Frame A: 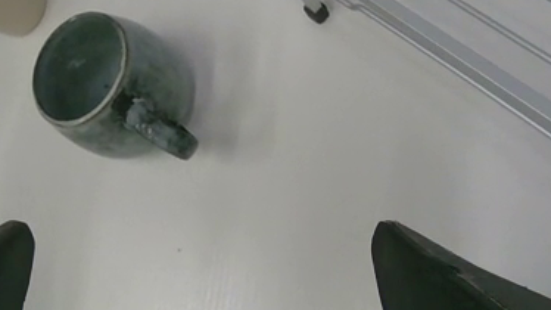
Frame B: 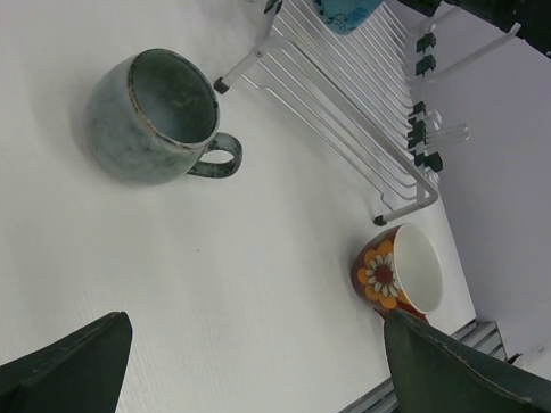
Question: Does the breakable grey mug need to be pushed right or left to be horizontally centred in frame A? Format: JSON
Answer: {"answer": "right"}

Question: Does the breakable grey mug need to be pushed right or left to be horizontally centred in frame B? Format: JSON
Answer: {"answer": "right"}

